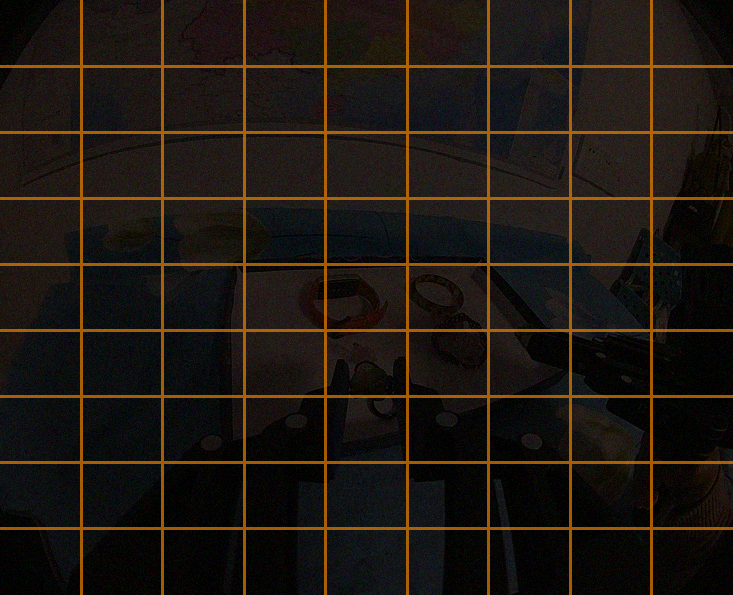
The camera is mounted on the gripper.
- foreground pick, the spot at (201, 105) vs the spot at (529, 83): the spot at (201, 105)
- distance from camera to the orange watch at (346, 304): 27.2 centimetres
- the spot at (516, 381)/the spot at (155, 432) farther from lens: the spot at (516, 381)
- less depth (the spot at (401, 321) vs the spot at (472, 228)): the spot at (401, 321)
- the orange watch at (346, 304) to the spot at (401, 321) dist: 5.6 centimetres
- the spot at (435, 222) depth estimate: 38.6 centimetres
